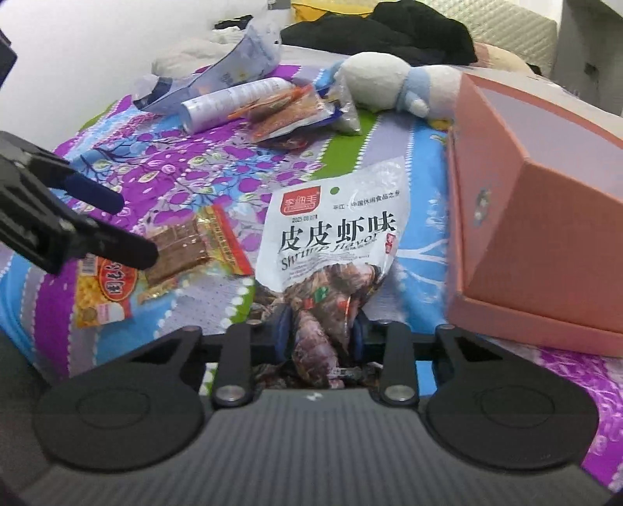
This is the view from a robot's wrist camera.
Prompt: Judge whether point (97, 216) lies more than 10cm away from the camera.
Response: yes

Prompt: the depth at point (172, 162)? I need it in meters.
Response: 0.316m

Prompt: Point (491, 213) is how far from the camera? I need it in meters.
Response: 0.131m

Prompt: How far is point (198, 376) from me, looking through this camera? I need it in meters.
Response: 0.074m

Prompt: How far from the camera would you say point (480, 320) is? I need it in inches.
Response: 6.0in

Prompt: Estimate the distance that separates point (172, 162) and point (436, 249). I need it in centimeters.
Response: 30.9cm

